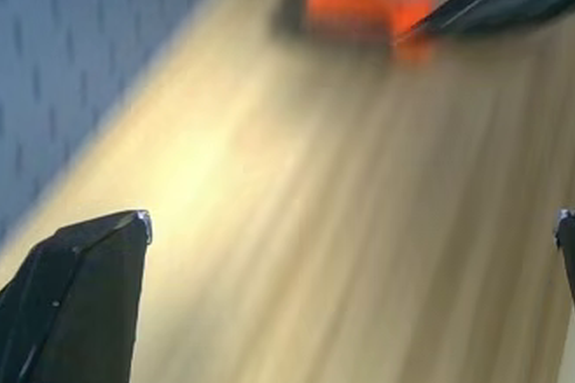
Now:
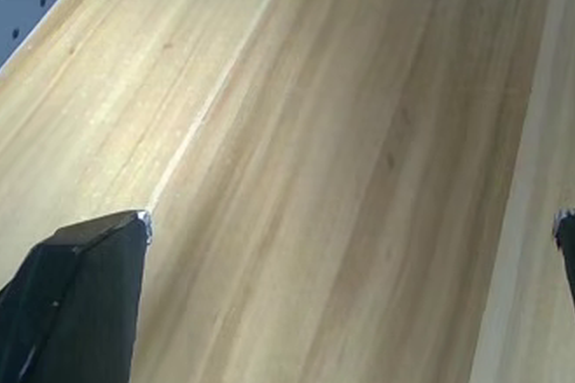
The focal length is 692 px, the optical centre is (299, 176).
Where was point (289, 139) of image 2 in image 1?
[353, 229]
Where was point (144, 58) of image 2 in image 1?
[215, 147]
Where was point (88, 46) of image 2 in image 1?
[163, 134]
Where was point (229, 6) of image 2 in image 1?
[298, 97]
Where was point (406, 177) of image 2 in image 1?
[470, 270]
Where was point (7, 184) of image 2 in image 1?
hidden
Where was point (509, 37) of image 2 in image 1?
[574, 130]
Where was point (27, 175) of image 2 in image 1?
hidden
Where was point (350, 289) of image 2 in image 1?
out of view
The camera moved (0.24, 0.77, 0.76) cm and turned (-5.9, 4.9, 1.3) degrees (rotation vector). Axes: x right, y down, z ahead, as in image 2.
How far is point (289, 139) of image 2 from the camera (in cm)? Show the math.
In image 1: (353, 229)
Lens distortion: small
Corrected for the turn = (353, 229) rotated by (5.9, -4.9, -1.3) degrees = (294, 157)
Parallax in y = 157 - 139 = 18 px
Pixels from centre = 157 - 176 = -19 px
Depth = (focal length · move down - pixels from centre · move ahead) / parallax = (692 · 0.77 - (-19) · 0.76) / 18 = (532.84 - (-14.44)) / 18 = 547.28 / 18 = 30.4 cm
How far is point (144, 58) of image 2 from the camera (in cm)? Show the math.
In image 1: (215, 147)
Lens distortion: small
Corrected for the turn = (215, 147) rotated by (5.9, -4.9, -1.3) degrees = (152, 77)
Parallax in y = 77 - 58 = 19 px
Pixels from centre = 77 - 176 = -99 px
Depth = (focal length · move down - pixels from centre · move ahead) / parallax = (692 · 0.77 - (-99) · 0.76) / 19 = (532.84 - (-75.24)) / 19 = 608.08 / 19 = 32.0 cm
